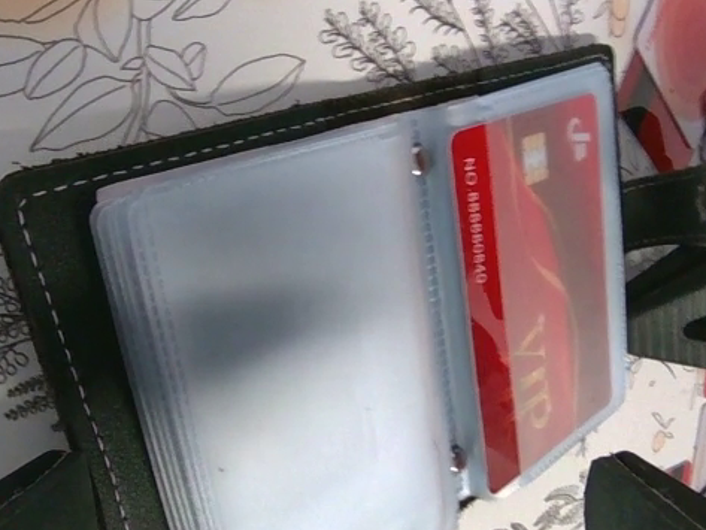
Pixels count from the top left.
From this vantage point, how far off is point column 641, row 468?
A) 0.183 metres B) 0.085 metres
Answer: B) 0.085 metres
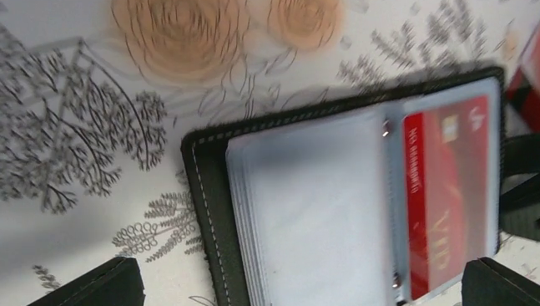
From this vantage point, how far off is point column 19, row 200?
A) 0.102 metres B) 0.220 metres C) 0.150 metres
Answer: A) 0.102 metres
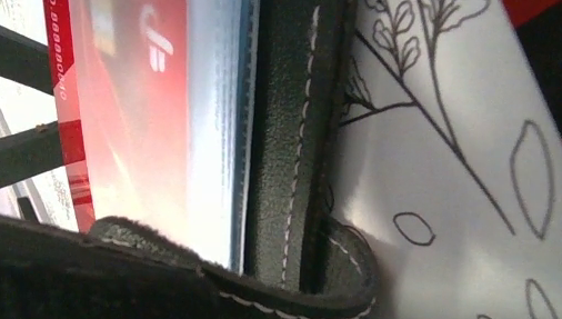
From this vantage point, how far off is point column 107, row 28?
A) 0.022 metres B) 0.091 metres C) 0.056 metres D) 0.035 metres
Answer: B) 0.091 metres
